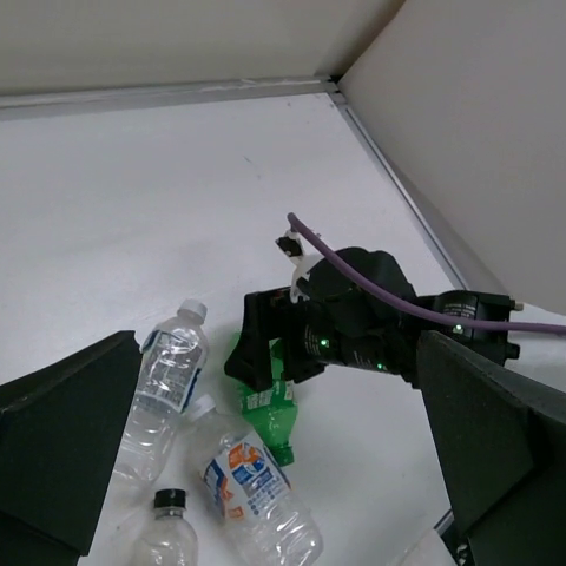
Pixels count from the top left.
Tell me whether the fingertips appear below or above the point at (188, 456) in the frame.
above
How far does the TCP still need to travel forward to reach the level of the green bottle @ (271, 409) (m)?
0.134 meters
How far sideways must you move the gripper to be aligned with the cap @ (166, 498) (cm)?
left: 11.6 centimeters
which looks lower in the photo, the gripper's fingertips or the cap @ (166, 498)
the cap @ (166, 498)
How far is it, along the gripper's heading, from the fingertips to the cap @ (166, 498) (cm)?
4.0 centimeters
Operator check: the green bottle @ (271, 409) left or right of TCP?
left
